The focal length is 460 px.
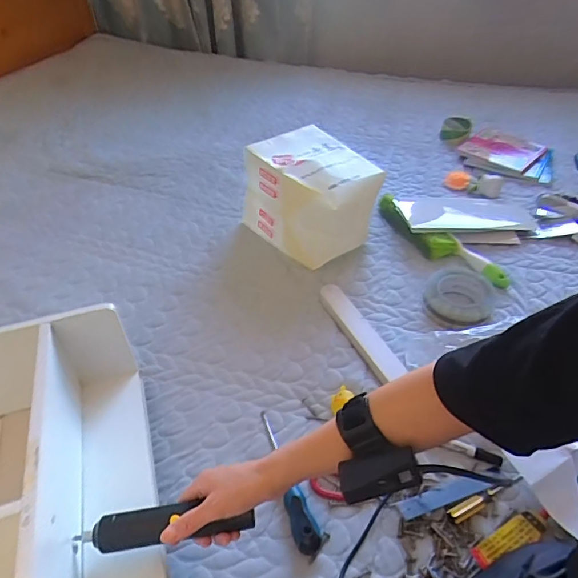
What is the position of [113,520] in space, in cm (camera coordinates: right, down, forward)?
(-18.1, 23.9, 47.1)

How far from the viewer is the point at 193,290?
2.801ft

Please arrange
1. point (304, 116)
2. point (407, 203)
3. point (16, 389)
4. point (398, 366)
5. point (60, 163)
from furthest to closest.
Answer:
point (304, 116) > point (60, 163) > point (407, 203) > point (398, 366) > point (16, 389)

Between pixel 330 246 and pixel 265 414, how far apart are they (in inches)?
13.59

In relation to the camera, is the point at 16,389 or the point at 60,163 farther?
the point at 60,163

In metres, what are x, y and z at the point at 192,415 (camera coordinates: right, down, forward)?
(-0.141, 0.185, 0.666)

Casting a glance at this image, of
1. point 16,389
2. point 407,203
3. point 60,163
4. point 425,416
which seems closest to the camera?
point 425,416

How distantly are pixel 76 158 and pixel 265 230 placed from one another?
23.56 inches

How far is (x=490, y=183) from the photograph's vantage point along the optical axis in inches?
42.94

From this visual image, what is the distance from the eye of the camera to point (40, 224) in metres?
0.99

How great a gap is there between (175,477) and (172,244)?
50.2 cm

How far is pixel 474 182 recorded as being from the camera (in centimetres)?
110.8

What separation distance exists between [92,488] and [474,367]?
19.72 inches

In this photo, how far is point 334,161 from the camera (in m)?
0.87

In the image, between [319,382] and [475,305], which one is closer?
[319,382]

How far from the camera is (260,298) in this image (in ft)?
2.73

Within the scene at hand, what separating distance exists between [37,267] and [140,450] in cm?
47.9

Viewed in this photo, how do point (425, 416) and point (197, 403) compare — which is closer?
point (425, 416)

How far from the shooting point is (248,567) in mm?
523

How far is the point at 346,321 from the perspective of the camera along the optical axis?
0.78 m

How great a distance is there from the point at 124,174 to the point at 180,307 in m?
0.50

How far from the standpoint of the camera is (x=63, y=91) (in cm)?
144.9

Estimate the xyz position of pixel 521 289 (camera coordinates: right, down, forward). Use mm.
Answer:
(436, 2, 856)
